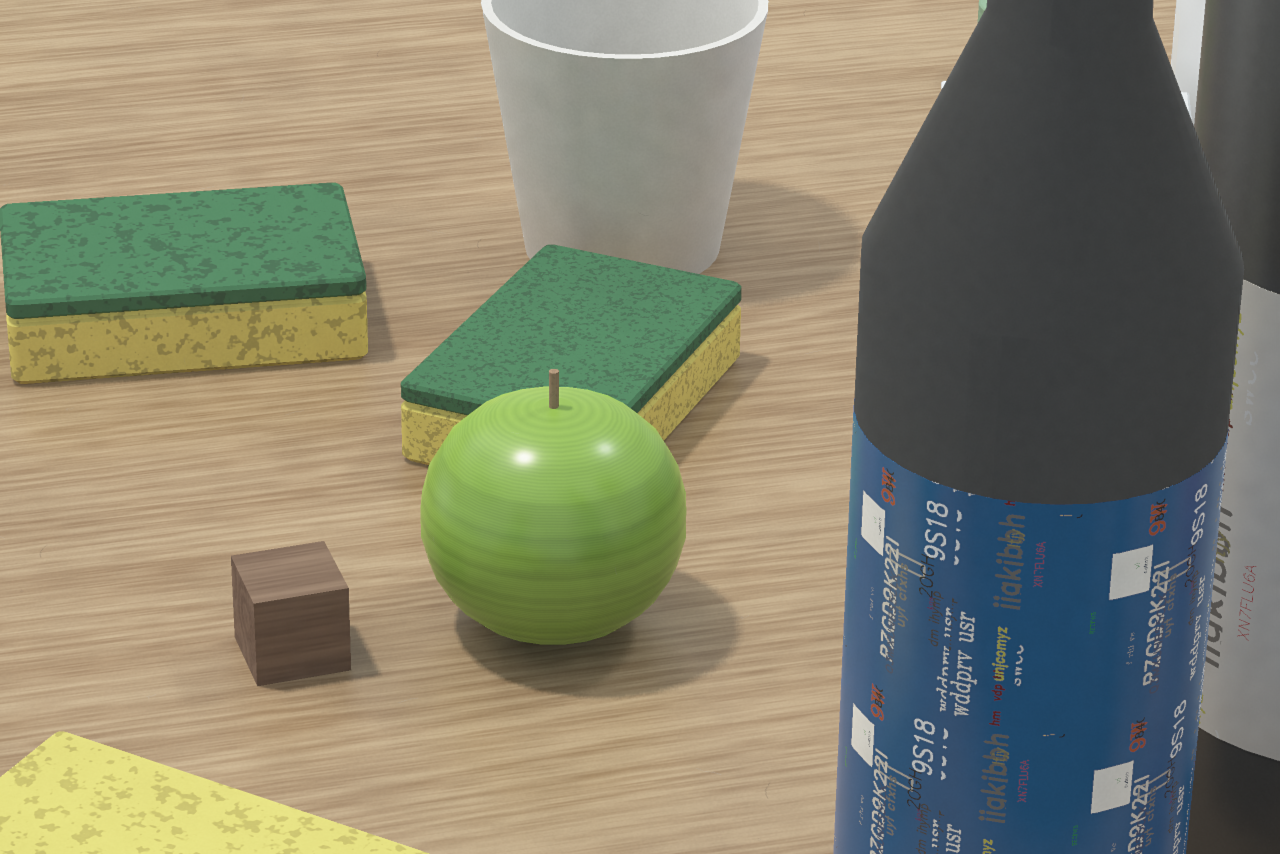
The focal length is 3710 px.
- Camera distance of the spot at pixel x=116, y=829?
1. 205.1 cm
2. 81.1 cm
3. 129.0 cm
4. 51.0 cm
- 2.
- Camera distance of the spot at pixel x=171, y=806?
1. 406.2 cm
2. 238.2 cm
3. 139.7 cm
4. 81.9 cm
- 4.
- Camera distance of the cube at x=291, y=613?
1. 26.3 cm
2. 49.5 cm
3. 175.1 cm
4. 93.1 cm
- 4.
